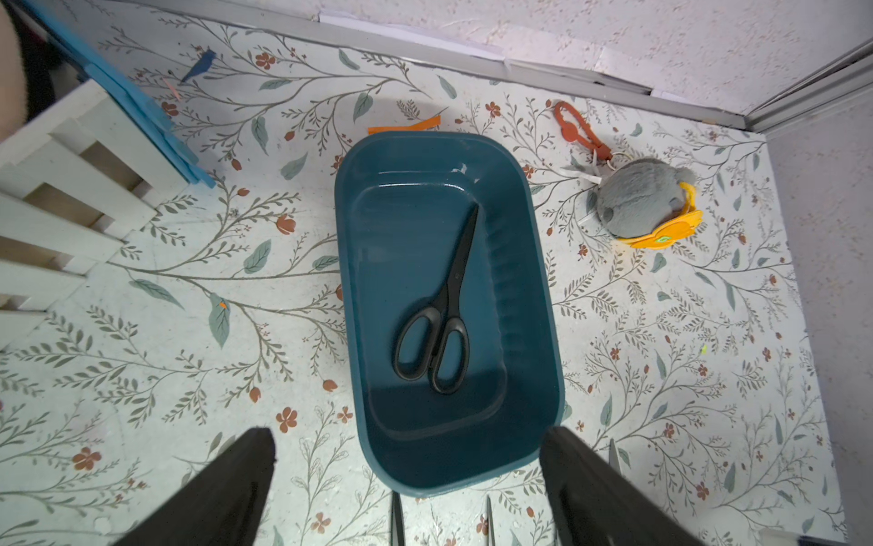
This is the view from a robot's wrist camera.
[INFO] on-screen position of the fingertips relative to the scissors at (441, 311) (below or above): Below
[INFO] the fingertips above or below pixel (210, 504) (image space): Above
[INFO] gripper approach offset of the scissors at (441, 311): 18 cm
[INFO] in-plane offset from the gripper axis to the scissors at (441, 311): Right 2 cm; down 8 cm
